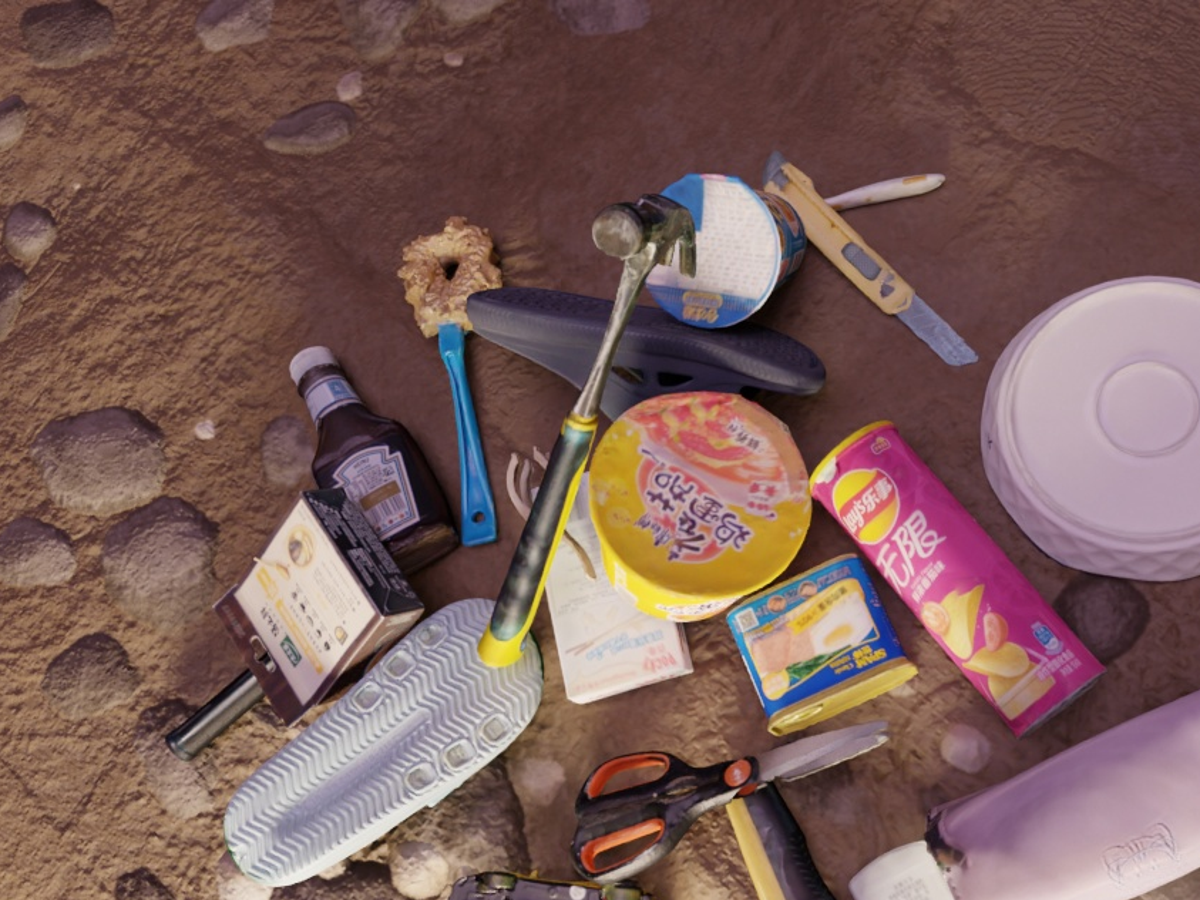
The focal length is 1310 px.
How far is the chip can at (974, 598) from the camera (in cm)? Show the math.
Edge pixels: (838, 445), (1064, 706)
Physical size across the view ~ 21.8 cm
Size in pixels = sqrt((1064 - 838)**2 + (706 - 445)**2) = 345 px
Distance from the camera = focal length * physical size / size in pixels = 1310 * 21.8 / 345 = 82.8 cm
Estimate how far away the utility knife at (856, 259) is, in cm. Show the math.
Edge pixels: (766, 164), (959, 366)
Physical size across the view ~ 19.6 cm
Size in pixels = sqrt((959 - 766)**2 + (366 - 164)**2) = 279 px
Distance from the camera = focal length * physical size / size in pixels = 1310 * 19.6 / 279 = 92.0 cm
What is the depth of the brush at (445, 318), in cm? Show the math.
Edge pixels: (424, 235), (494, 540)
Physical size across the view ~ 23.4 cm
Size in pixels = sqrt((494 - 424)**2 + (540 - 235)**2) = 313 px
Distance from the camera = focal length * physical size / size in pixels = 1310 * 23.4 / 313 = 97.9 cm
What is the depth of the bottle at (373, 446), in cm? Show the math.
Edge pixels: (288, 368), (458, 546)
Physical size across the view ~ 18.3 cm
Size in pixels = sqrt((458 - 288)**2 + (546 - 368)**2) = 246 px
Distance from the camera = focal length * physical size / size in pixels = 1310 * 18.3 / 246 = 97.5 cm
